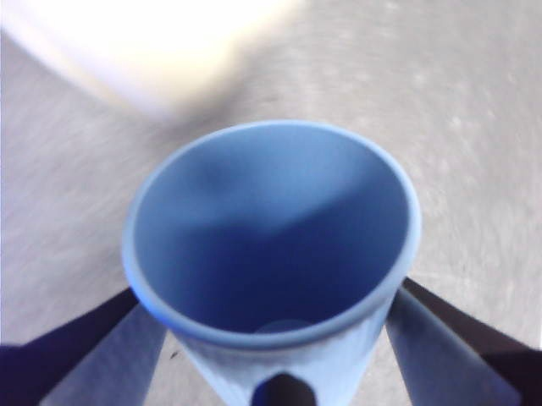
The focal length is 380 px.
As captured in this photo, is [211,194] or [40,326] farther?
[40,326]

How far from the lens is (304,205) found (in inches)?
5.21

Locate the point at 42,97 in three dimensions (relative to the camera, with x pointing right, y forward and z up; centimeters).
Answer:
(-11.1, 18.1, 4.9)

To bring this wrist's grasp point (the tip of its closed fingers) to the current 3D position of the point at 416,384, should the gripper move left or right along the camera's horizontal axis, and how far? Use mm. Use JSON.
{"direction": "right", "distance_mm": 38}

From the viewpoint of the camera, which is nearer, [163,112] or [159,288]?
[159,288]

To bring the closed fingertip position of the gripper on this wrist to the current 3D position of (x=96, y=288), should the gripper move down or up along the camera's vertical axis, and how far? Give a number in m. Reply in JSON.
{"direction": "down", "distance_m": 0.021}

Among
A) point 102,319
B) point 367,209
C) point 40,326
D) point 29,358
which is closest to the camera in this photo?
point 29,358

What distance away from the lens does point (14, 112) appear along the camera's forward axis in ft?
0.57

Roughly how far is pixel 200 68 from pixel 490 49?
39.6cm

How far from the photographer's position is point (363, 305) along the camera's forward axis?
75 mm

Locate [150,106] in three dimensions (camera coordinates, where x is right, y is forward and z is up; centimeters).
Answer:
(-7.1, 21.4, 5.4)

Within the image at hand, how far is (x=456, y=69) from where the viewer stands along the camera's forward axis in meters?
0.42

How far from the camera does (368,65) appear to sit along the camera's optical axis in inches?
12.85

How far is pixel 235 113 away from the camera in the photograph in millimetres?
249

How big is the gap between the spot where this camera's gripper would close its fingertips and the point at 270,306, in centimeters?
3.7

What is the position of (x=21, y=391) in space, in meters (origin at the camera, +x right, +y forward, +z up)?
(-0.040, 0.060, -0.030)

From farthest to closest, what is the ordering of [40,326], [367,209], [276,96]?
[276,96] → [40,326] → [367,209]

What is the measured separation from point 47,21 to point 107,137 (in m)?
0.06

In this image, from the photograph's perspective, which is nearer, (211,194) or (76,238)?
(211,194)

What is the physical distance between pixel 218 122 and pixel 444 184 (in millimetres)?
297

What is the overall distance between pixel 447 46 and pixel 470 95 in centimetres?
7.4

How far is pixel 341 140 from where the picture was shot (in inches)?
4.40

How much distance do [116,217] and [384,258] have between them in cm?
15.6

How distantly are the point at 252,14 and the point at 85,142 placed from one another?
0.13 meters

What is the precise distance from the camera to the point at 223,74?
0.790 ft

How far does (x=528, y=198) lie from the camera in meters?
0.61

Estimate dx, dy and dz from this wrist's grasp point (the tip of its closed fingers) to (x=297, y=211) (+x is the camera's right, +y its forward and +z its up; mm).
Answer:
(7, 1, 22)
